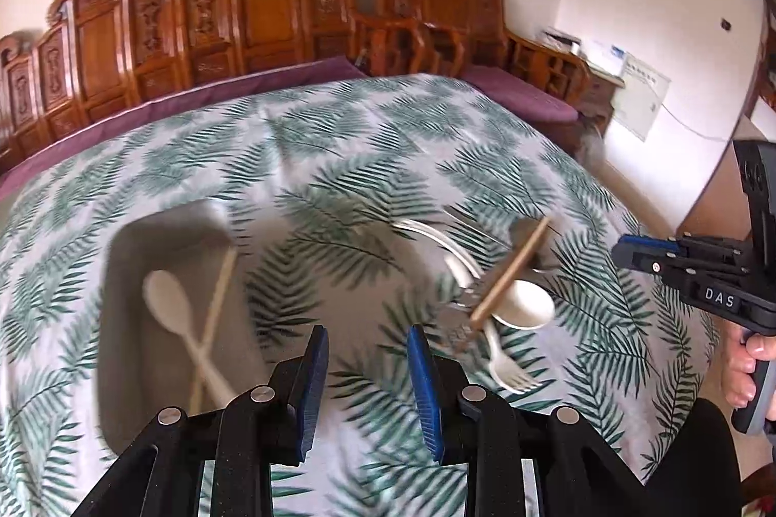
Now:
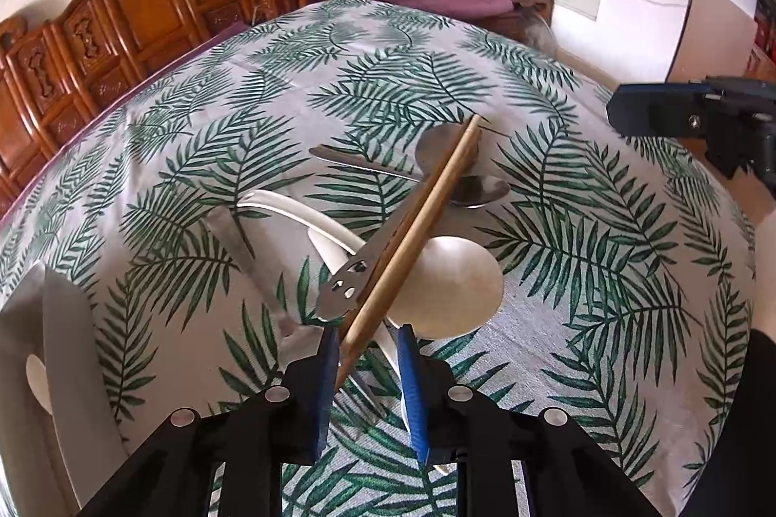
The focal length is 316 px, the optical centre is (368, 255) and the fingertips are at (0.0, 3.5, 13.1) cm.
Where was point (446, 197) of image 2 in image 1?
[525, 261]
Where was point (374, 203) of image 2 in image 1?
[482, 253]
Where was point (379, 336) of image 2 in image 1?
[485, 324]
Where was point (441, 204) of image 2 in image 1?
[522, 264]
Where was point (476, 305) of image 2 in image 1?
[536, 321]
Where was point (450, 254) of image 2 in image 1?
[526, 291]
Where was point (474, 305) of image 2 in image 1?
[535, 320]
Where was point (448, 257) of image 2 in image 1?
[525, 292]
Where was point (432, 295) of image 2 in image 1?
[516, 308]
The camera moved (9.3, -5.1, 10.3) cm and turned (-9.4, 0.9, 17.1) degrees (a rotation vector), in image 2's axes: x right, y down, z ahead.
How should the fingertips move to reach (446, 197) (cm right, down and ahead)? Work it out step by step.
Match in image 1: (525, 261)
Lens distortion: too large to triangulate
Estimated depth ≈ 17.2 cm
Right of the camera ≈ 4.4 cm
Down from the camera ≈ -3.3 cm
Offset = (right, down, depth) - fingertips = (4.4, -3.3, 17.2) - (0.0, 3.5, 13.1) = (4.4, -6.8, 4.1) cm
Between the fingers? no
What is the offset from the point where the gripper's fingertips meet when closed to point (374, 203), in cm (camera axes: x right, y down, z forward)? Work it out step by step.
Match in image 1: (482, 253)
Lens distortion: too large to triangulate
Estimated depth ≈ 19.3 cm
Right of the camera = (x - centre x) * depth / focal length = (374 - 368) * 19.3 / 316 = 0.4 cm
Down from the camera = (y - centre y) * depth / focal length = (203 - 255) * 19.3 / 316 = -3.2 cm
Offset = (right, down, depth) - fingertips = (0.4, -3.2, 19.3) - (0.0, 3.5, 13.1) = (0.4, -6.7, 6.2) cm
Between the fingers? no
